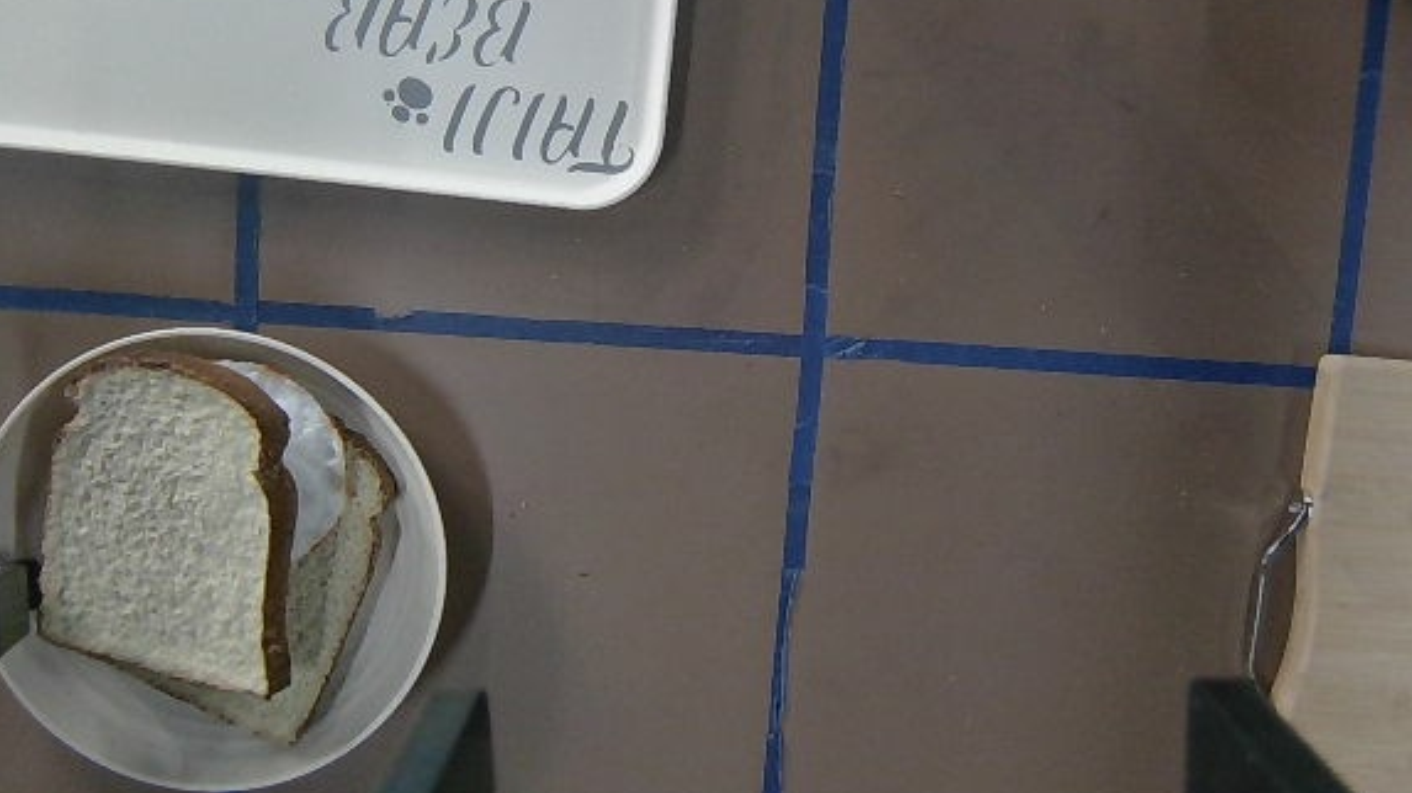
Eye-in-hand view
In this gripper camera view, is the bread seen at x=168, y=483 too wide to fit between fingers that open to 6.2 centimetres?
yes
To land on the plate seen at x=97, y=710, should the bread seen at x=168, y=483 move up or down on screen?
down
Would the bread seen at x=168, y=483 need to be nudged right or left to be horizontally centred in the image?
right
